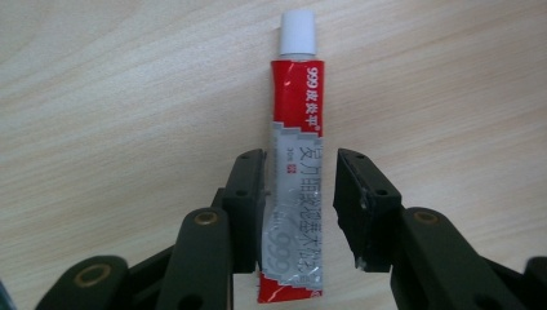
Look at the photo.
Question: What's the camera's distance to the point at (250, 233)?
Answer: 0.074 m

Question: What depth would a depth sensor at the camera report for the point at (254, 208)?
Answer: 0.074 m

Question: What is the depth value of the tube @ (297, 129)?
Answer: 0.109 m

Question: Range to the point at (58, 128)?
Answer: 0.117 m

Question: The point at (3, 144) is how far from the camera?
Answer: 0.116 m

